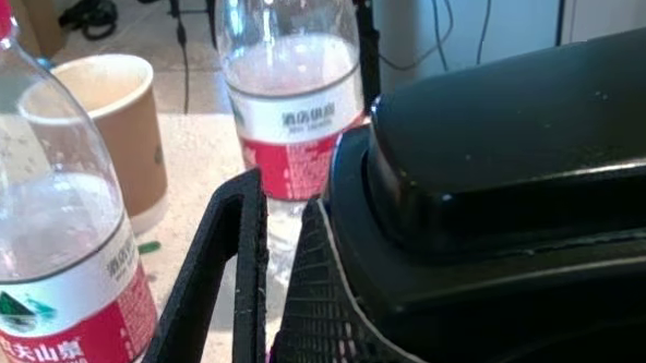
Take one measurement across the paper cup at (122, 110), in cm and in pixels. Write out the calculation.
Actual size ≈ 9.8 cm
Edges: (95, 56), (166, 195)
Apparent size = √((166 - 95)² + (195 - 56)²) = 156 px
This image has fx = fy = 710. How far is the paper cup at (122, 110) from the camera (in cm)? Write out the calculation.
Depth = focal length · actual size / apparent size = 710 · 9.8 / 156 = 44.6 cm
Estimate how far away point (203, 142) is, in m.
0.53
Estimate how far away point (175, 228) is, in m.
0.45
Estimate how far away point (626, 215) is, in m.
0.07
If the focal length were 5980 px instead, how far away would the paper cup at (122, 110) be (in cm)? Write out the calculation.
Depth = focal length · actual size / apparent size = 5980 · 9.8 / 156 = 375.7 cm
